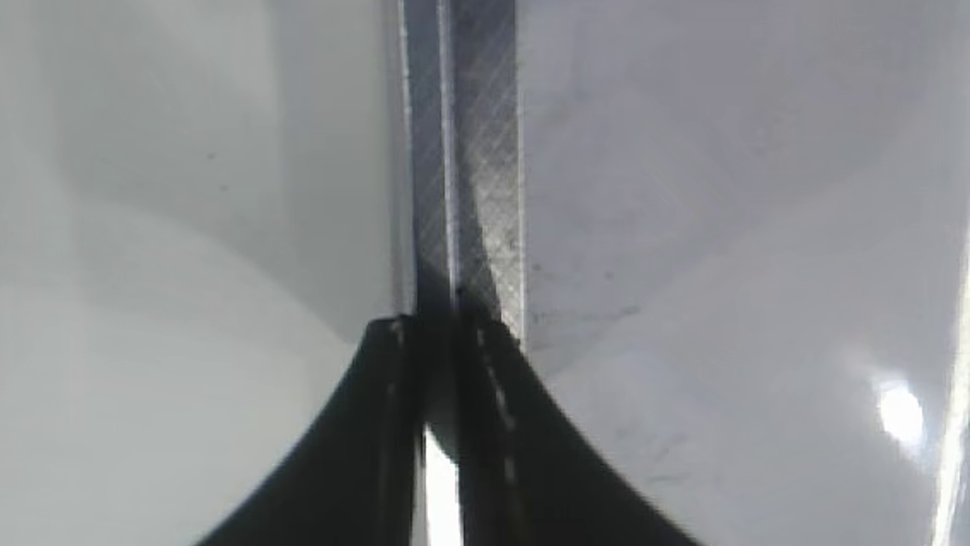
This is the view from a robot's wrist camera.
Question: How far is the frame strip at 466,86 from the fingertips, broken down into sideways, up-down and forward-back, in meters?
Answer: right: 0.003, then up: 0.044, then forward: 0.012

